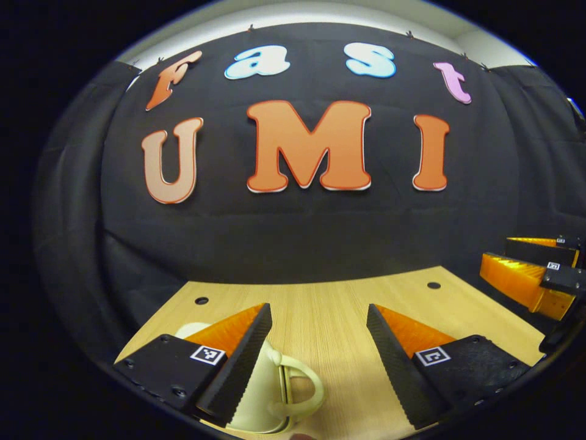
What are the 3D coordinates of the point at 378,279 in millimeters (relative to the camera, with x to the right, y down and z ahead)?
(308, 252, 639)

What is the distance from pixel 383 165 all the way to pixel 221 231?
583 mm

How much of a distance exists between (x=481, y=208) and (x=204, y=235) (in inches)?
42.98

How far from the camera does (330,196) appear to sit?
1.860 ft

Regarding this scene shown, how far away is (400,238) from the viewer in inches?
23.14

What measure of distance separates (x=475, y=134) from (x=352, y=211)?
608 millimetres

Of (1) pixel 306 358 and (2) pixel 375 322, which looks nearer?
(2) pixel 375 322

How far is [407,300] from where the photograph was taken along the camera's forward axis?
48.7 cm

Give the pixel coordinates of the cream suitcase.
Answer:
[264,397]

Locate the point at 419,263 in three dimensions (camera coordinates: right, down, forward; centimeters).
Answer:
(47.5, 19.1, 61.5)

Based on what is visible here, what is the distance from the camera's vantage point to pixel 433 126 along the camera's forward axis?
0.442 meters

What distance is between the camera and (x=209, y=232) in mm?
658

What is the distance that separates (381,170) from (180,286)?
3.275 feet

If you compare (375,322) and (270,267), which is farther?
(270,267)

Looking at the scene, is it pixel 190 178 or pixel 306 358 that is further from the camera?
pixel 190 178

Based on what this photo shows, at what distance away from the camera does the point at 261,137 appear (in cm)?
52.1

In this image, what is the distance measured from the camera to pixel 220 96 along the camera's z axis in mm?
489

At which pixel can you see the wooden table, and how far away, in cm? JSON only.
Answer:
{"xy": [328, 318], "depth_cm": 48.2}

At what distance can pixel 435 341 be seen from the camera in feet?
0.203
